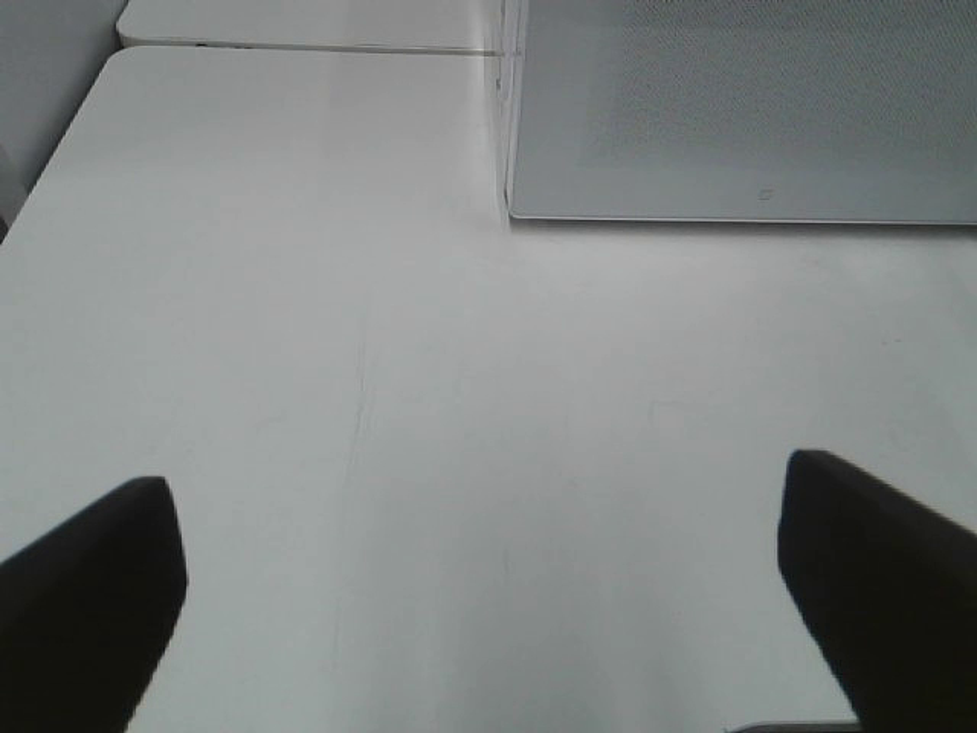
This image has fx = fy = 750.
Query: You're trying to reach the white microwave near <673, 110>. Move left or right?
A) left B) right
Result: B) right
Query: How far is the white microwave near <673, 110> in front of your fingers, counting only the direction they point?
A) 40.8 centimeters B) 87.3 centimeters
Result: A) 40.8 centimeters
